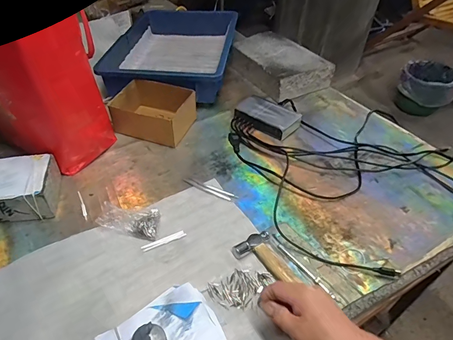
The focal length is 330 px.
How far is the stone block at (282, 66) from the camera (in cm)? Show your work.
Edges: (235, 33), (329, 85)
Physical size ≈ 26.9 cm
Apparent size = sqrt((329 - 235)^2 + (85 - 33)^2) = 107 px
Distance from the camera = focal length * physical size / apparent size = 330 * 26.9 / 107 = 83.0 cm
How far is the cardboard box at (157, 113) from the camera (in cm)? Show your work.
Edges: (109, 102), (195, 121)
Physical size ≈ 18.7 cm
Apparent size = sqrt((195 - 109)^2 + (121 - 102)^2) = 88 px
Distance from the camera = focal length * physical size / apparent size = 330 * 18.7 / 88 = 70.1 cm
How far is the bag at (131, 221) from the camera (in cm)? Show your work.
Edges: (95, 220), (156, 233)
Physical size ≈ 10.2 cm
Apparent size = sqrt((156 - 95)^2 + (233 - 220)^2) = 62 px
Distance from the camera = focal length * physical size / apparent size = 330 * 10.2 / 62 = 54.3 cm
